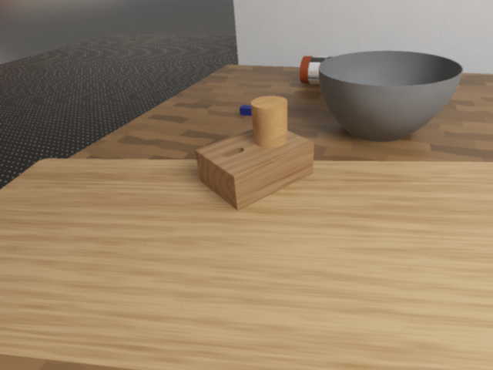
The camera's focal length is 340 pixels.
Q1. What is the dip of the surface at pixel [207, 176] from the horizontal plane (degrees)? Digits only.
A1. 90

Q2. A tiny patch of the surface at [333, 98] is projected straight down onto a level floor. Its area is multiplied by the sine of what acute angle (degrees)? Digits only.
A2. 15

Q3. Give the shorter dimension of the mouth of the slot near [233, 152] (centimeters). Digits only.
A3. 1.1

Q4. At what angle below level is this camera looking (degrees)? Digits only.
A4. 33

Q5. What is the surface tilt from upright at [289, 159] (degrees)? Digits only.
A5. 0

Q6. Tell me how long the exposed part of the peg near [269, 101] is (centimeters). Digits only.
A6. 3.9

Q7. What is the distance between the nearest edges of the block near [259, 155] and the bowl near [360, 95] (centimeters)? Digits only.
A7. 6.6

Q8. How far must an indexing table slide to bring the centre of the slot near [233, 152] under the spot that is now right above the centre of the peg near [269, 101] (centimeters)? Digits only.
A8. 4.2

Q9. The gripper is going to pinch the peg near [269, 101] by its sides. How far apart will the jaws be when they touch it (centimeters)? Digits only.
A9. 3.4

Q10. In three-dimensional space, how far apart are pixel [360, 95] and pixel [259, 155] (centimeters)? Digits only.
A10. 12.5

